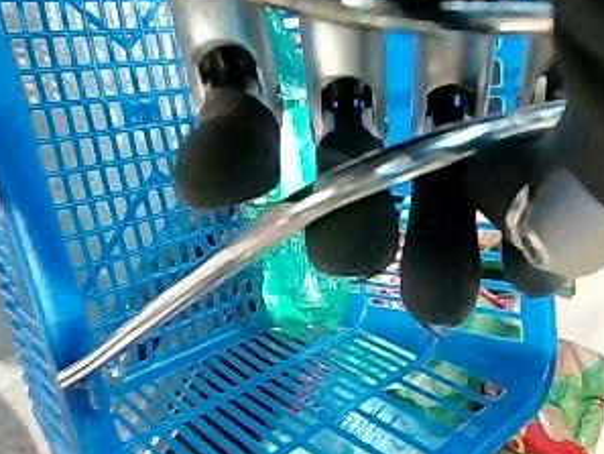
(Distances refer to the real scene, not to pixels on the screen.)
Operator: Say how far point column 194, row 400 is from point column 314, row 410.
Robot: Approximately 0.074 meters
Operator: How far does the camera sit from point column 184, row 375?
Robot: Approximately 0.405 meters
Operator: Could you check if point column 470, row 112 is closer to the camera than 0.058 meters? Yes or no?
Robot: No
Operator: camera distance: point column 194, row 400 less than point column 19, row 86? Yes or no?
Robot: No
Operator: Looking at this photo, what's the depth of point column 314, row 410?
Robot: Approximately 0.375 meters
Operator: point column 572, row 353 further than 0.3 meters from cam
Yes or no?
Robot: Yes
